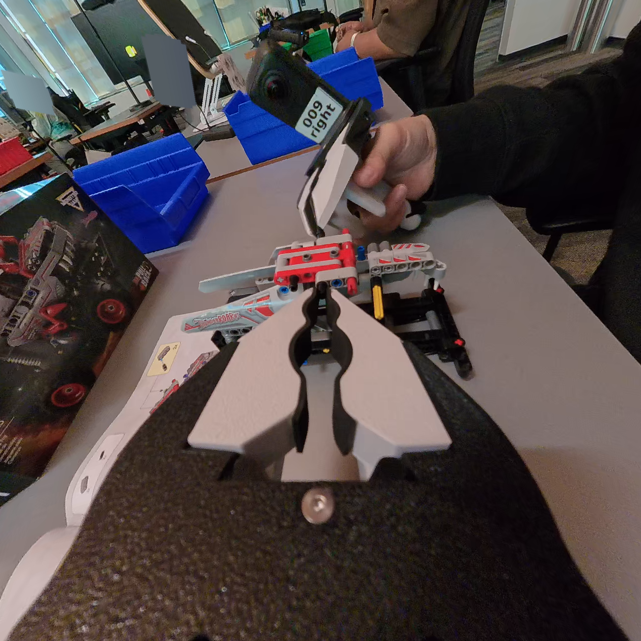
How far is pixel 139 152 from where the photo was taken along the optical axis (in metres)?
0.500

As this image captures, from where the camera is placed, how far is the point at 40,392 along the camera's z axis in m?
0.229

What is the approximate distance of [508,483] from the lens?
5.7cm

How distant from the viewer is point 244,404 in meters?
0.074

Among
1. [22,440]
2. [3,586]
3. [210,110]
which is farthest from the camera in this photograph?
[210,110]

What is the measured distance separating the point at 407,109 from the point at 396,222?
0.456 metres

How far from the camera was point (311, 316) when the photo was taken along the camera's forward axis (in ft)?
0.398

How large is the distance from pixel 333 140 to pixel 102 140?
3.619 metres

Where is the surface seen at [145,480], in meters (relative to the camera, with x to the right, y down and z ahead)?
(-0.037, 0.034, 0.057)

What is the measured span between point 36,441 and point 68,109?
4667mm

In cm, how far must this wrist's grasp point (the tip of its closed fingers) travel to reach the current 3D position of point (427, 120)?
21.9

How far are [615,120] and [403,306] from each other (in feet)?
0.894

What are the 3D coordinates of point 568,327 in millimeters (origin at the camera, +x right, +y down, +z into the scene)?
(169, 5, 184)

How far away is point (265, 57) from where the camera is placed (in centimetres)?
21.5

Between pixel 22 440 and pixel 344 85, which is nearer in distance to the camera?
pixel 22 440

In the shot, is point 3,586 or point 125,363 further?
point 125,363

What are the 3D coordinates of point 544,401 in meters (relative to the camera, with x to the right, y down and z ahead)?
(0.133, 0.048, 0.160)

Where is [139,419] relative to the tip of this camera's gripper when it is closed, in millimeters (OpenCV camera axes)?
(-149, 96, 69)

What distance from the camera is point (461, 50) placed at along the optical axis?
829 mm

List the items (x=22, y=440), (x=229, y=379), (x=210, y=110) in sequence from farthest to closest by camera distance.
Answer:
(x=210, y=110), (x=22, y=440), (x=229, y=379)

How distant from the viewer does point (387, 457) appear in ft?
0.200

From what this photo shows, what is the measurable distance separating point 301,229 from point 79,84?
7.207 metres

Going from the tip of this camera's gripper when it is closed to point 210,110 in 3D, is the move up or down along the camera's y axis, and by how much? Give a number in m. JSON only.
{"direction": "up", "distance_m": 0.832}

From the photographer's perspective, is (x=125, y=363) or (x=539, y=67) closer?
(x=125, y=363)

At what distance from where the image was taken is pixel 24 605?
0.146 m

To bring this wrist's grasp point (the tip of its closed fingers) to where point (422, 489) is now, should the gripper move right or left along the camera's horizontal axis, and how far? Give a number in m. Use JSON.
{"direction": "right", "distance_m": 0.020}

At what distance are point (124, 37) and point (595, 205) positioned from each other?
6.883m
